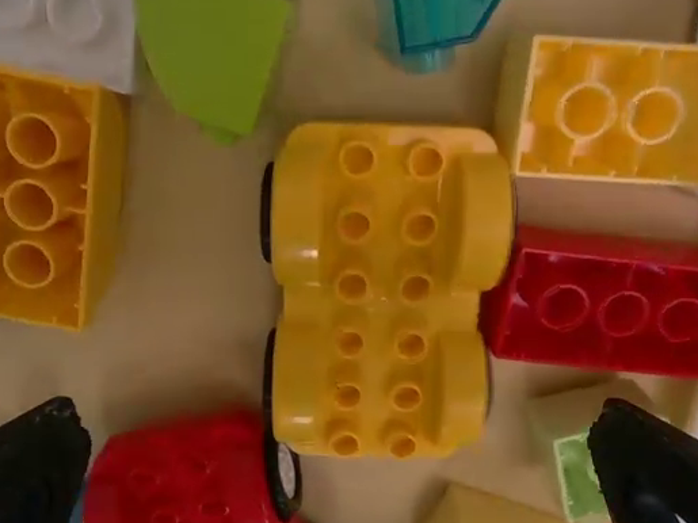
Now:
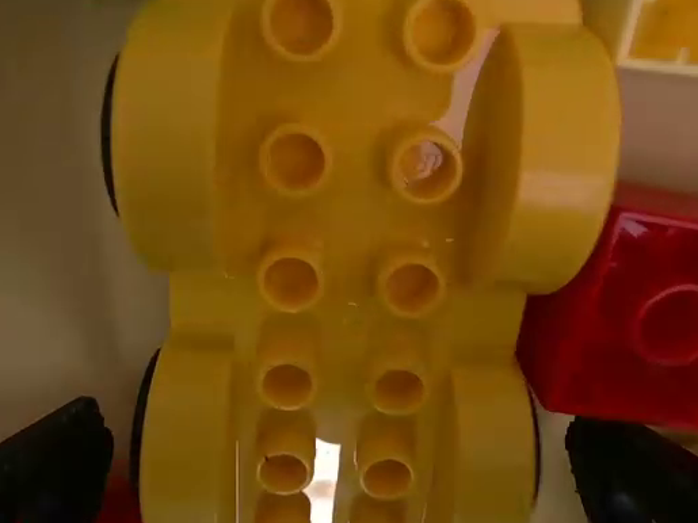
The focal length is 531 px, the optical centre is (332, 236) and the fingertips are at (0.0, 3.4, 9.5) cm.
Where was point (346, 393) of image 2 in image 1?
[381, 350]
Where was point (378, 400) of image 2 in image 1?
[400, 352]
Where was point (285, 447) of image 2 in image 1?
[348, 381]
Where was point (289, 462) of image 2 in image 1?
[350, 390]
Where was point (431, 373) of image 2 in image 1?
[428, 336]
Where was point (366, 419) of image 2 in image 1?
[393, 364]
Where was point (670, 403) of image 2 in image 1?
[564, 350]
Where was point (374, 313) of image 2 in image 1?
[396, 304]
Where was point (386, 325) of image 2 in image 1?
[403, 310]
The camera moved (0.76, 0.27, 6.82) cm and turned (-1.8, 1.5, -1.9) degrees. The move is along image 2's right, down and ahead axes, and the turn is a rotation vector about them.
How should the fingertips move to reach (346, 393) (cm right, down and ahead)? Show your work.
Match in image 1: (381, 350)
Lens distortion: small
Without the rotation = (381, 350) rotated by (1.8, -1.5, 1.9) degrees = (363, 334)
Parallax in y = 334 - 393 = -59 px
Pixels from centre = 334 - 236 = 98 px
Depth = (focal length * move down - pixels from centre * move ahead) / parallax = (531 * 0.27 - 98 * 6.82) / (-59) = (143.37 - 668.36) / (-59) = -524.99 / (-59) = 8.9 cm
Right of the camera = (x - centre x) * depth / focal length = (346 - 332) * 8.9 / 531 = 0.2 cm
Down from the camera = (y - centre y) * depth / focal length = (393 - 236) * 8.9 / 531 = 2.6 cm
Offset = (right, down, depth) - fingertips = (0.2, 2.6, 8.9) - (0.0, 3.4, 9.5) = (0.2, -0.8, -0.6) cm
Is that point where the fingertips would close? yes
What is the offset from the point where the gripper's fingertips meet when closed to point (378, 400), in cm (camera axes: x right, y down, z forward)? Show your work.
Match in image 1: (400, 352)
Lens distortion: small
Without the rotation = (400, 352) rotated by (1.8, -1.5, 1.9) degrees = (382, 336)
Parallax in y = 336 - 400 = -64 px
Pixels from centre = 336 - 236 = 100 px
Depth = (focal length * move down - pixels from centre * move ahead) / parallax = (531 * 0.27 - 100 * 6.82) / (-64) = (143.37 - 682) / (-64) = -538.63 / (-64) = 8.4 cm
Right of the camera = (x - centre x) * depth / focal length = (378 - 332) * 8.4 / 531 = 0.7 cm
Down from the camera = (y - centre y) * depth / focal length = (400 - 236) * 8.4 / 531 = 2.6 cm
Offset = (right, down, depth) - fingertips = (0.7, 2.6, 8.4) - (0.0, 3.4, 9.5) = (0.7, -0.8, -1.1) cm
Is that point where the fingertips would close? maybe
